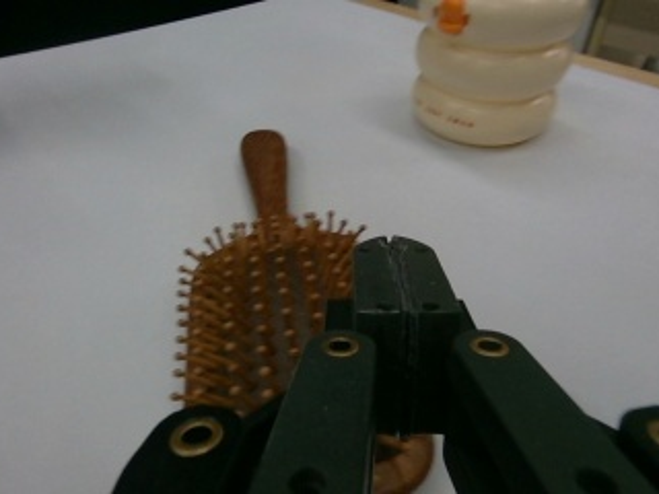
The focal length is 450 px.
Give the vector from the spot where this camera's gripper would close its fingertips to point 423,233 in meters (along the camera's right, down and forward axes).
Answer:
(0.038, -0.016, 0.133)

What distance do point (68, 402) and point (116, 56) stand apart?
389 millimetres

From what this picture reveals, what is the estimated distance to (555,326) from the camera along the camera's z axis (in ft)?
0.640

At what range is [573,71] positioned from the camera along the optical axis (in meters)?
0.405

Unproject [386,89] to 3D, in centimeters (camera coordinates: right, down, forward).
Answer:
(4.9, -13.6, 38.4)

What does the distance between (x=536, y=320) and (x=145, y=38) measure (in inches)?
19.34

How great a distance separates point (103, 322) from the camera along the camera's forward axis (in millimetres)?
206

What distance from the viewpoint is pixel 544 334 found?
19.2 centimetres

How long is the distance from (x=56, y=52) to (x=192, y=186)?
309 millimetres

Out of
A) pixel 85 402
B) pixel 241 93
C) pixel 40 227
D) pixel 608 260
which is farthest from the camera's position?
pixel 241 93

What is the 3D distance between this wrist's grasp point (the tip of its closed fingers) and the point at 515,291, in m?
0.125

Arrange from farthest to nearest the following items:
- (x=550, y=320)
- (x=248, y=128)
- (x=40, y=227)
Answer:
(x=248, y=128) → (x=40, y=227) → (x=550, y=320)

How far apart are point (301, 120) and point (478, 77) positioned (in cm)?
13.5

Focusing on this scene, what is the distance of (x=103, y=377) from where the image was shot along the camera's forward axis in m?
0.184

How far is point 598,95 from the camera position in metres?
0.364

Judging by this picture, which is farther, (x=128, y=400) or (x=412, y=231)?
(x=412, y=231)

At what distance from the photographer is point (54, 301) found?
0.216 m

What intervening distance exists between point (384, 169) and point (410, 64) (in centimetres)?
18.7

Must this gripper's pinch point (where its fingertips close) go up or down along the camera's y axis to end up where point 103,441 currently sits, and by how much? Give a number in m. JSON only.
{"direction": "down", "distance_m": 0.062}

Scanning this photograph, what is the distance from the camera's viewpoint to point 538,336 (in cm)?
19.1

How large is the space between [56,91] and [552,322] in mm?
425

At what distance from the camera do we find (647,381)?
173mm

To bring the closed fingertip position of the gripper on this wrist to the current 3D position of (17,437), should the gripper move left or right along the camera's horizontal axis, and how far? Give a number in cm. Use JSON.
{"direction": "left", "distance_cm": 12.8}

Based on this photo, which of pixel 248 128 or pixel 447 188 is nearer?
pixel 447 188

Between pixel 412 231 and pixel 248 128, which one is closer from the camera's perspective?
pixel 412 231

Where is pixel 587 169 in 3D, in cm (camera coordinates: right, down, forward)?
(17.0, -5.1, 28.5)

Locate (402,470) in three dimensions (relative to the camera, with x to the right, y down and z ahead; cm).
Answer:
(2.3, 7.0, 13.8)
